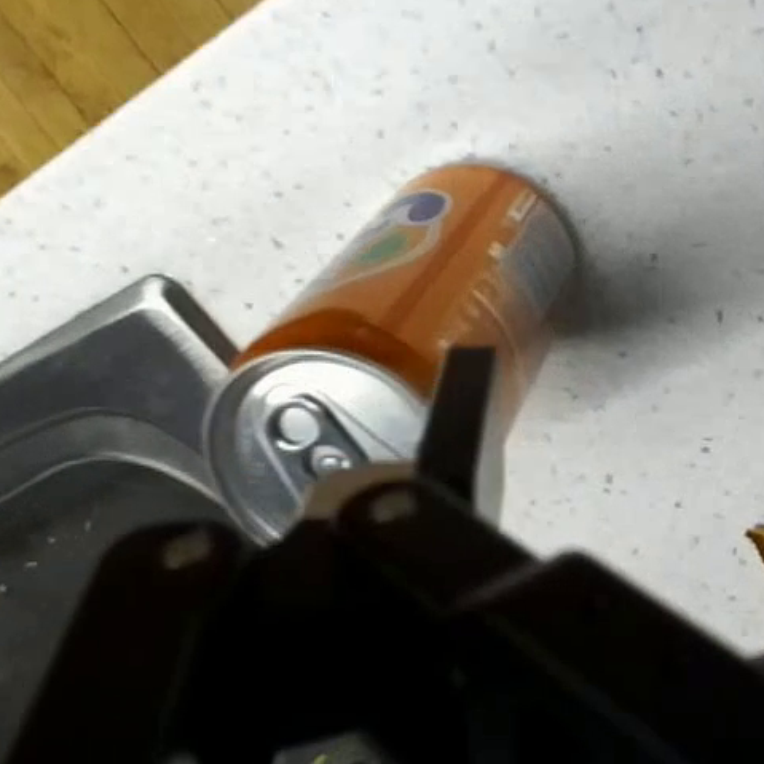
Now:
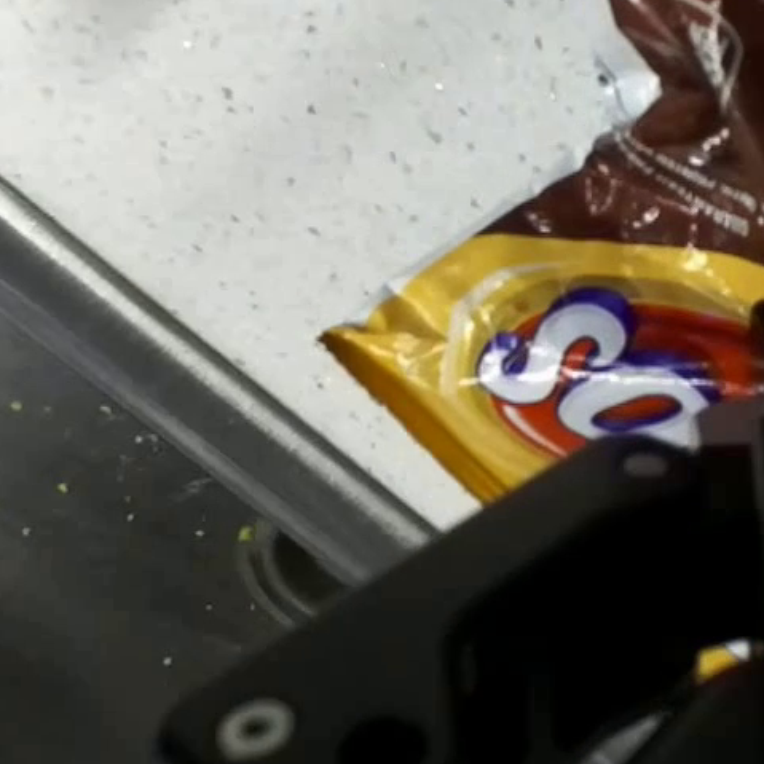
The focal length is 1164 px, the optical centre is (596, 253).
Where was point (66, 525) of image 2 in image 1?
hidden
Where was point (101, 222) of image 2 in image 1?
hidden
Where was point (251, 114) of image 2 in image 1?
[623, 496]
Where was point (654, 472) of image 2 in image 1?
on the gripper
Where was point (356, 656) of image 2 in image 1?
on the gripper
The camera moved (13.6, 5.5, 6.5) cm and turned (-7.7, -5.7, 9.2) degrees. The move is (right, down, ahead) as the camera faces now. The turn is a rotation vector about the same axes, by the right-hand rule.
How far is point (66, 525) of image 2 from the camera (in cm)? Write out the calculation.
In image 1: hidden, so can't triangulate
Estimated depth ≈ 61.9 cm
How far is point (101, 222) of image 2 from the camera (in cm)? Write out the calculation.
In image 1: hidden, so can't triangulate
Estimated depth ≈ 31.9 cm
